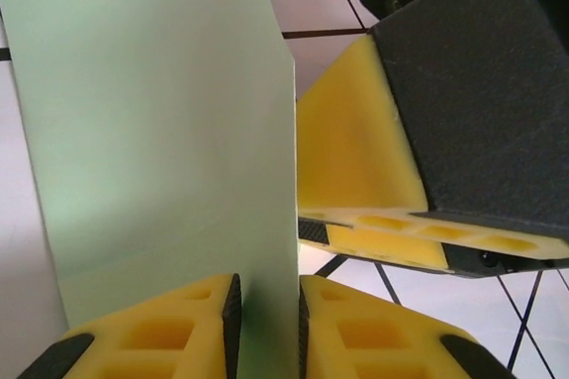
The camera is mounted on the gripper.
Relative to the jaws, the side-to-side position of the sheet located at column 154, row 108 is 3.6cm to the left.
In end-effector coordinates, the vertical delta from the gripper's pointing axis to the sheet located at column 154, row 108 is 2.8cm up.
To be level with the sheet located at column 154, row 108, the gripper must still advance 5.1cm.
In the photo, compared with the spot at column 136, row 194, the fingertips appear lower.
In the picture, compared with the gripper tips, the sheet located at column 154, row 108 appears higher.
